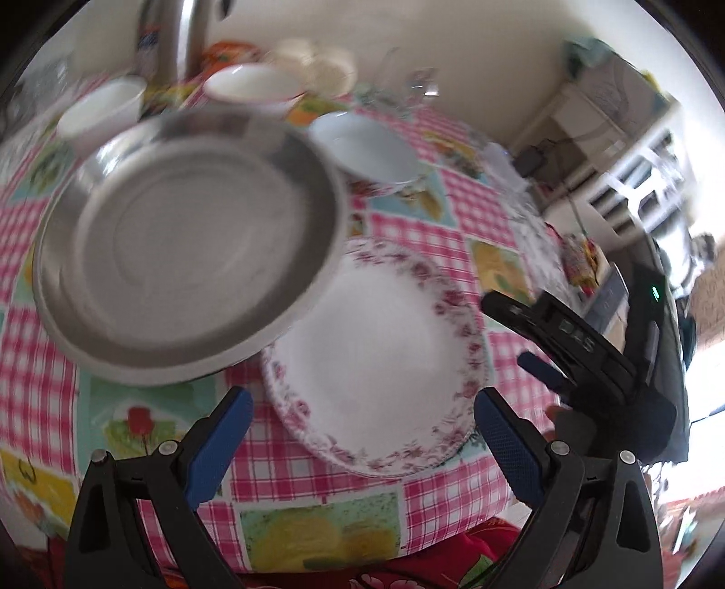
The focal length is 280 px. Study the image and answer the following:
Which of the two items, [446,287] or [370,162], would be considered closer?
[446,287]

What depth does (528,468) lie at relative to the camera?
6.2 centimetres

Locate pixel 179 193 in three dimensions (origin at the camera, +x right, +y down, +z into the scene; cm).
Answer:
(-14.3, -9.3, 17.0)

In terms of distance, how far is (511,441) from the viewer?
7.4 cm

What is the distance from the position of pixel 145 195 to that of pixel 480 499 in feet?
1.287

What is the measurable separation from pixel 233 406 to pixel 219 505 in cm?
11.2

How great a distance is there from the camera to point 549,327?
128 millimetres

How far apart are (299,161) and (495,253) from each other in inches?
10.61

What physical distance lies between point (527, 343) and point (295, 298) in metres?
0.288

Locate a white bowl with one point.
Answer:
(102,109)

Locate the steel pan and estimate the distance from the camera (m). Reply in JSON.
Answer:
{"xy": [186, 245], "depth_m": 0.162}

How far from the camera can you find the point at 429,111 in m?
0.457

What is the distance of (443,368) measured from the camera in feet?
0.752

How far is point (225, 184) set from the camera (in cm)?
18.7

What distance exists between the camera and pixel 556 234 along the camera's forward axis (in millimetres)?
477

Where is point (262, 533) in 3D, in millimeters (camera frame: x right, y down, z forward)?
(-66, 149, 133)

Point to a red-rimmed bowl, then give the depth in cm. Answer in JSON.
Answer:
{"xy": [252, 86], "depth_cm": 23.7}

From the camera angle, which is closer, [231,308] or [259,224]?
[231,308]

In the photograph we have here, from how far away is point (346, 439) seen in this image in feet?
0.573

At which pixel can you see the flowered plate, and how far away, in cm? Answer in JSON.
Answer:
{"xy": [376, 363], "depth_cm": 21.1}

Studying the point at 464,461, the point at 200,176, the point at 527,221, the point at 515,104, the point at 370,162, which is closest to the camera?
the point at 200,176

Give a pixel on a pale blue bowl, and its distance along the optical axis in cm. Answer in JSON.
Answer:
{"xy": [363, 145], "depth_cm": 26.5}
